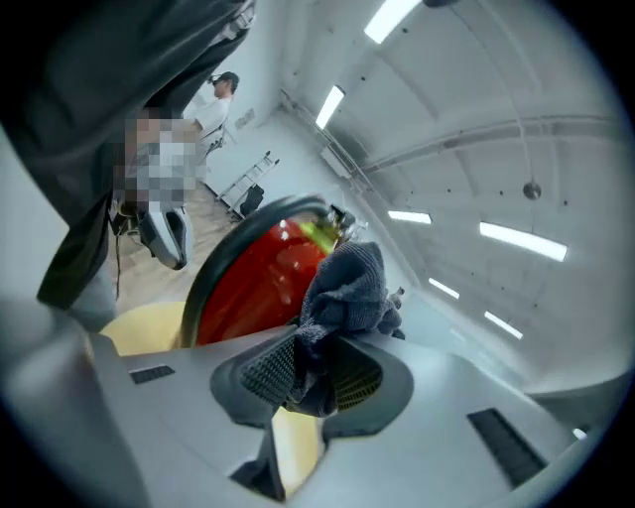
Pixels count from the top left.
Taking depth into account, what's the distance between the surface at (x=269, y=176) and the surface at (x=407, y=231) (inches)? Approximately 183.9 in.
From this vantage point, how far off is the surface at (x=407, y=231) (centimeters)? Roughly 461.1 cm from the viewpoint.
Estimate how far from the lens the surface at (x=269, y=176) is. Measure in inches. About 148.1 in.
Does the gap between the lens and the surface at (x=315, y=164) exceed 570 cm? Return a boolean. false
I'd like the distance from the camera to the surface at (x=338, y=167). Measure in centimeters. The camera is 362.4 cm from the surface at (x=338, y=167).
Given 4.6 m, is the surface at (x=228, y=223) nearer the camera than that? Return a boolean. true
